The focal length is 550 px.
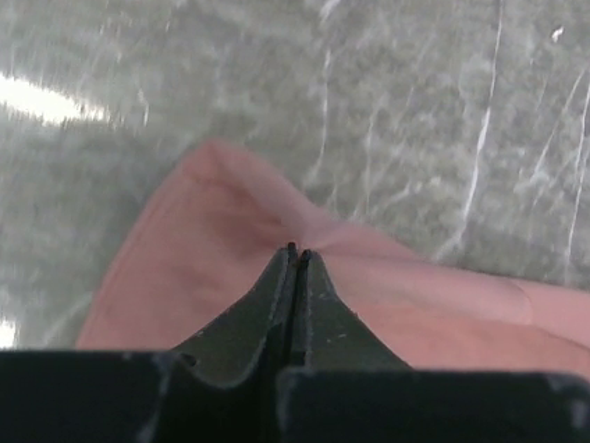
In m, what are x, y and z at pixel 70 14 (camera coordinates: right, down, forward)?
(-0.115, -0.106, 0.279)

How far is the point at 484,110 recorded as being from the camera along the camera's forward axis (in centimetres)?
38.1

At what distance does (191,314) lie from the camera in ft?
1.048

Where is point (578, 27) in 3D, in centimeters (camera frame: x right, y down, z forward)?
(21.9, -15.0, 40.2)

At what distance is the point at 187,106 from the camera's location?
0.307m

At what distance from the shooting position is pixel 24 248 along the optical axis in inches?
11.33

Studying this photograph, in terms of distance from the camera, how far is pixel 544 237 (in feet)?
1.372

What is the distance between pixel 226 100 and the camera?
1.031 feet

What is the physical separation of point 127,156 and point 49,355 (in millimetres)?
278

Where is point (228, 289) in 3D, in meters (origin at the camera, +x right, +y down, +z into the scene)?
(-0.038, 0.039, 0.324)

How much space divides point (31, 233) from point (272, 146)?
139mm

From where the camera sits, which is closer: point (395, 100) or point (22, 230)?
point (22, 230)

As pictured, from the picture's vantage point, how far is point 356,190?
352mm

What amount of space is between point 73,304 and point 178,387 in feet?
0.929

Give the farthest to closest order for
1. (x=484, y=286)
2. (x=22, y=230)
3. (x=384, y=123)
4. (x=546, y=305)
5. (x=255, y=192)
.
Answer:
1. (x=546, y=305)
2. (x=484, y=286)
3. (x=384, y=123)
4. (x=255, y=192)
5. (x=22, y=230)

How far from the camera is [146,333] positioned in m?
0.313

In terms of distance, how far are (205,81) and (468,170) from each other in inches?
7.66

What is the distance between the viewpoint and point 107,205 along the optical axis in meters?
0.299

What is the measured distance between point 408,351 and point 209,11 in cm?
25.5

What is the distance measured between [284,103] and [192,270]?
0.369ft

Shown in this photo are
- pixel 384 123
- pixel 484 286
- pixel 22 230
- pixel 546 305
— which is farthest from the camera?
pixel 546 305

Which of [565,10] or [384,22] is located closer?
[384,22]

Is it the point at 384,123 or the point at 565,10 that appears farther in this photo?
the point at 565,10
